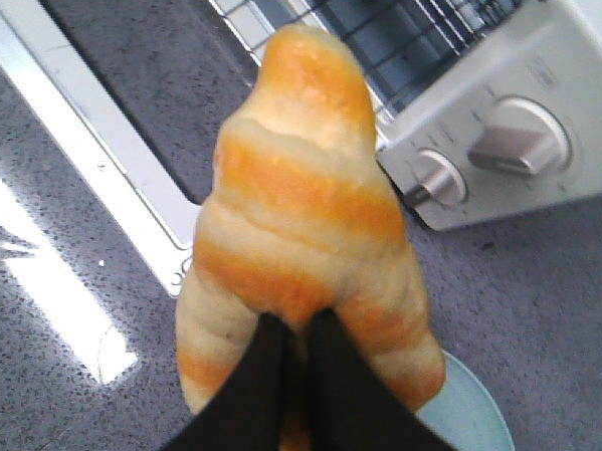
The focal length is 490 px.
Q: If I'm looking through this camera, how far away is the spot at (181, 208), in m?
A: about 0.281 m
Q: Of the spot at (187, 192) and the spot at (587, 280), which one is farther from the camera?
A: the spot at (587, 280)
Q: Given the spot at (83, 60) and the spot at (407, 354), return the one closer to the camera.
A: the spot at (407, 354)
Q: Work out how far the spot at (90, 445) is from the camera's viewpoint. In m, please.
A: about 0.270 m
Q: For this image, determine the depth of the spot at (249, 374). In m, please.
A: about 0.086 m
